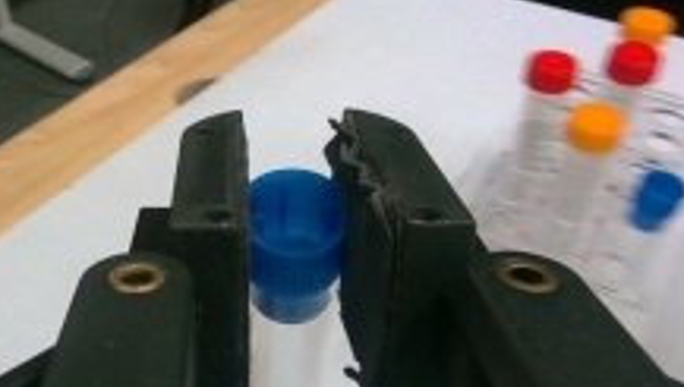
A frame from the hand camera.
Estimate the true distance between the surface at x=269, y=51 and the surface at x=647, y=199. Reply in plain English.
It's about 34.7 centimeters.
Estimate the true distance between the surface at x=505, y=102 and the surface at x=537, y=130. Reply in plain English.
It's about 18.9 centimeters.
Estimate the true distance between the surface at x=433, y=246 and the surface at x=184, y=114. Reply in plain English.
It's about 42.5 centimeters.
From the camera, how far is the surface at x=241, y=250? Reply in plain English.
The depth is 7.5 centimeters.
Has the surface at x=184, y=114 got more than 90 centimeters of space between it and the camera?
Nope.
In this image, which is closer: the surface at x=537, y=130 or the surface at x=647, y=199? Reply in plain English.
The surface at x=647, y=199 is nearer.
